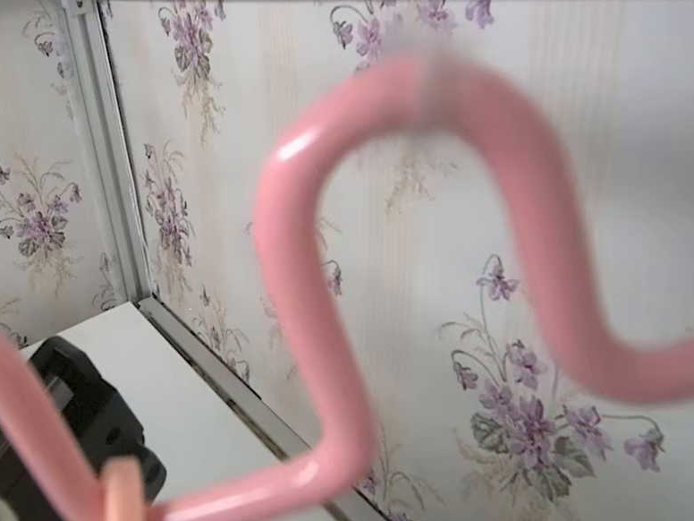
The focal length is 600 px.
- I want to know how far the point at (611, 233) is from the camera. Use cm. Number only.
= 31.9
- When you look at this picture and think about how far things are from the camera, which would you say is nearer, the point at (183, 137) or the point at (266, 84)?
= point at (266, 84)
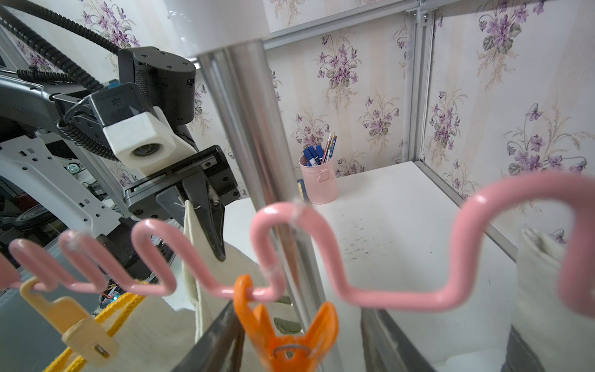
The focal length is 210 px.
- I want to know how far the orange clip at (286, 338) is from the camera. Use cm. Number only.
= 8.8
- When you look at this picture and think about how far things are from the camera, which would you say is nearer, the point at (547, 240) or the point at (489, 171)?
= point at (547, 240)
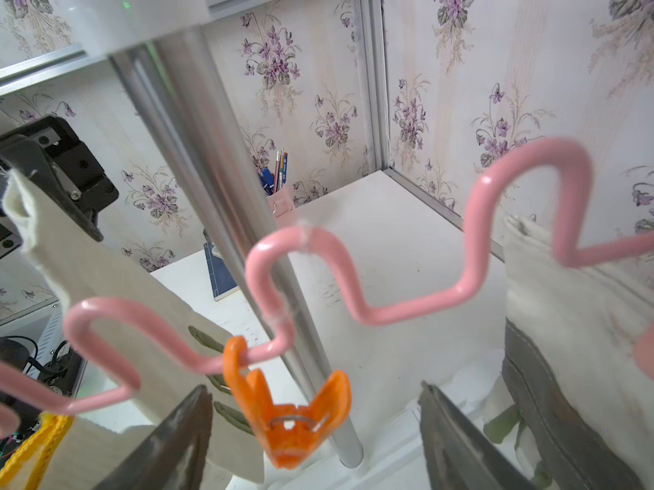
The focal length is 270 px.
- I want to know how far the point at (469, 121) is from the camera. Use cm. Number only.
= 47.8
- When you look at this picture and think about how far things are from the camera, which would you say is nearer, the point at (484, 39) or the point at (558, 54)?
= point at (558, 54)
